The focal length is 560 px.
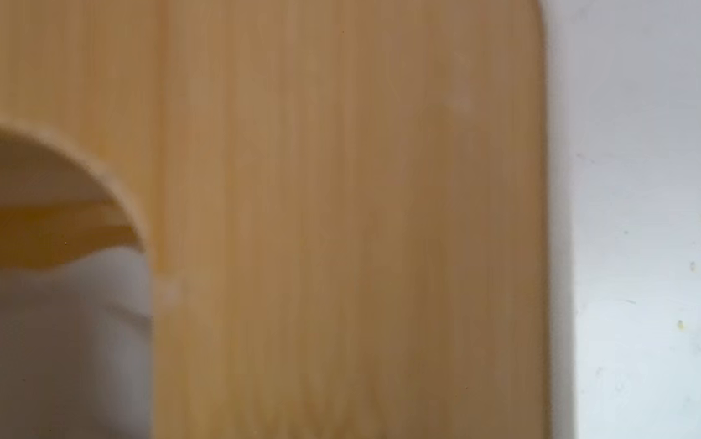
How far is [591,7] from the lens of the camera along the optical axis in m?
0.16

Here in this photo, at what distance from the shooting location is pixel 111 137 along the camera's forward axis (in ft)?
0.17

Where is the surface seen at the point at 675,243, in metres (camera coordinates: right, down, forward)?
(0.111, 0.007, 0.187)

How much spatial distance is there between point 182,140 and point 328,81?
0.01 meters

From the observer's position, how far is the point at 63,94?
0.05 meters

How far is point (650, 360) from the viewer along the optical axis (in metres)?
0.19

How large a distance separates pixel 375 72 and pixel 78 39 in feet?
0.09

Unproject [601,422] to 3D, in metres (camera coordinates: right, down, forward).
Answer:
(0.083, 0.062, 0.185)

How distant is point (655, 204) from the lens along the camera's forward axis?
18.1 cm

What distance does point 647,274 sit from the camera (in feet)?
0.60

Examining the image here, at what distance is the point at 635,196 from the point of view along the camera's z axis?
7.02 inches

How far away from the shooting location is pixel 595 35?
0.543 ft

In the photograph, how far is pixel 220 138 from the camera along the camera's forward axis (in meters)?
0.05

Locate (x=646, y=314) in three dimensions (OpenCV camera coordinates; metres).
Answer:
(0.099, 0.029, 0.186)
